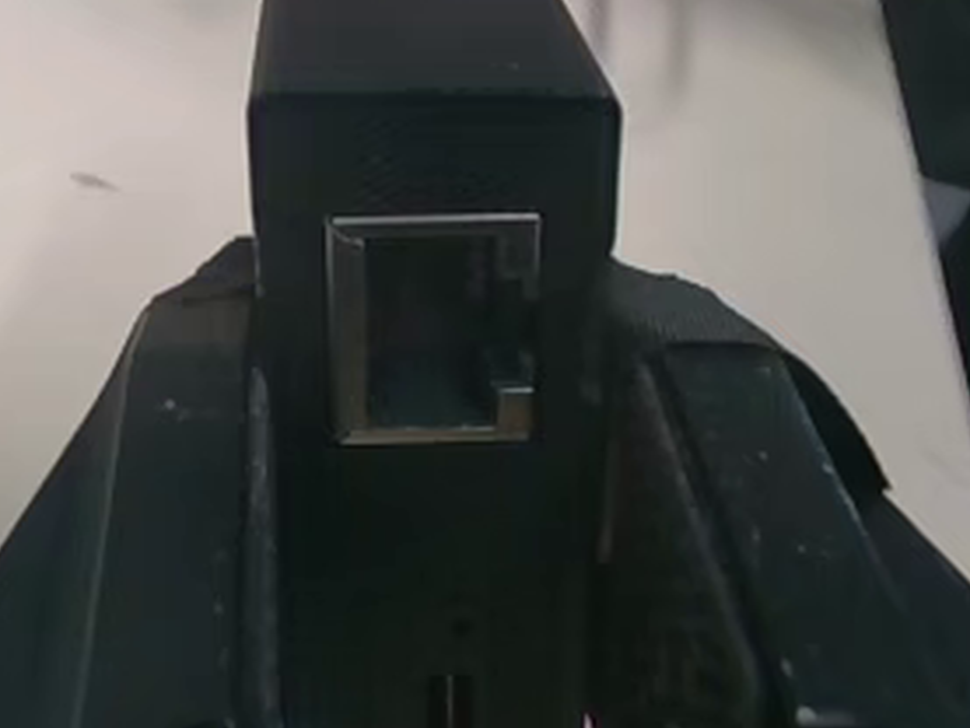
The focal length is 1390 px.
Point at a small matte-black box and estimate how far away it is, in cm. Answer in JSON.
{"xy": [425, 278], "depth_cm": 7.6}
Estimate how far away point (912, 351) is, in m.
0.277
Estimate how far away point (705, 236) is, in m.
0.282
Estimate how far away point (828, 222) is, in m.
0.303
